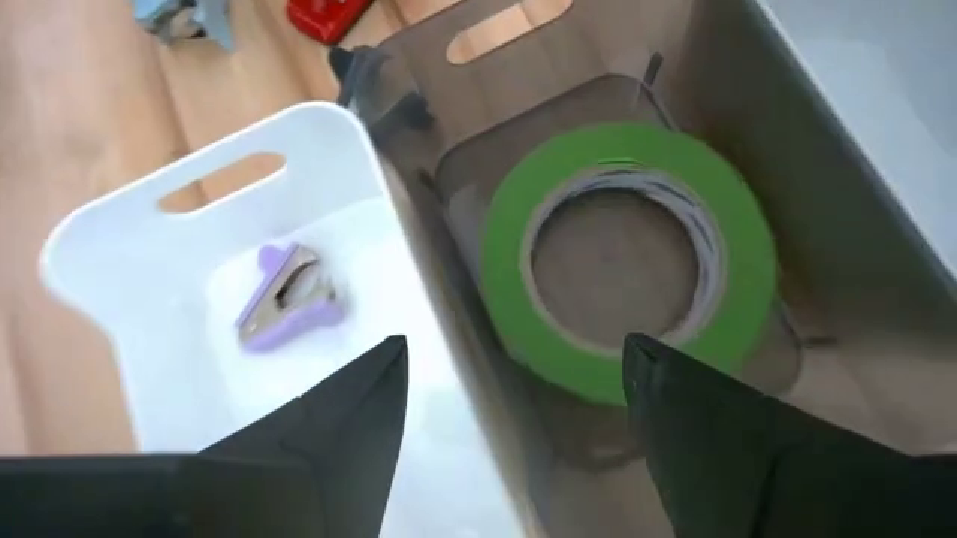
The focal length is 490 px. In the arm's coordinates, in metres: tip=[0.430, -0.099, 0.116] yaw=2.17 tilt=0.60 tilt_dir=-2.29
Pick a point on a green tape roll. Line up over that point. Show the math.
Green tape roll: at (628, 256)
Spot straight below the gripper: (541, 367)
Error right in the image ~ 0.042 m
Error up in the image ~ 0.053 m
Image right, in the arm's axes = (cos(yaw), sin(yaw)) = (cos(2.17), sin(2.17)) = (-0.564, 0.826)
Image up, in the arm's axes = (-sin(yaw), cos(yaw)) = (-0.826, -0.564)
Move = error right * image right + error up * image up = 0.042 * (-0.564, 0.826) + 0.053 * (-0.826, -0.564) = (-0.067, 0.005) m
Target = tip + move = (0.430, -0.099) + (-0.067, 0.005) = (0.363, -0.094) m
Length of the move = sqrt((-0.067)**2 + 0.005**2) = 0.067 m
Already lined up (within 0.02 m)? 0.067 >= 0.02, so no
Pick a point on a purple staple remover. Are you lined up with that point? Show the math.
Purple staple remover: at (287, 292)
Spot straight below the gripper: (541, 367)
Error right in the image ~ -0.123 m
Error up in the image ~ 0.037 m
Image right, in the arm's axes = (cos(yaw), sin(yaw)) = (cos(2.17), sin(2.17)) = (-0.564, 0.826)
Image up, in the arm's axes = (-sin(yaw), cos(yaw)) = (-0.826, -0.564)
Move = error right * image right + error up * image up = -0.123 * (-0.564, 0.826) + 0.037 * (-0.826, -0.564) = (0.039, -0.122) m
Target = tip + move = (0.430, -0.099) + (0.039, -0.122) = (0.469, -0.221) m
Length of the move = sqrt(0.039**2 + (-0.122)**2) = 0.128 m
Lined up (within 0.02 m)? 0.128 >= 0.02, so no
